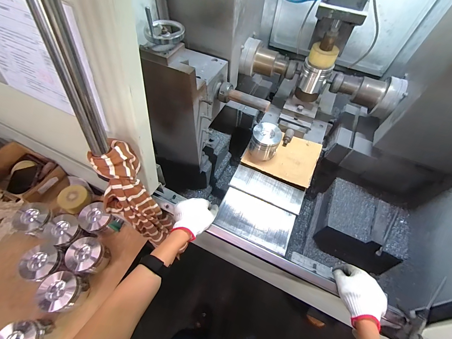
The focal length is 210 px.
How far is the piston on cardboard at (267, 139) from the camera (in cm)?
70.6
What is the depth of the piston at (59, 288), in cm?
58.4
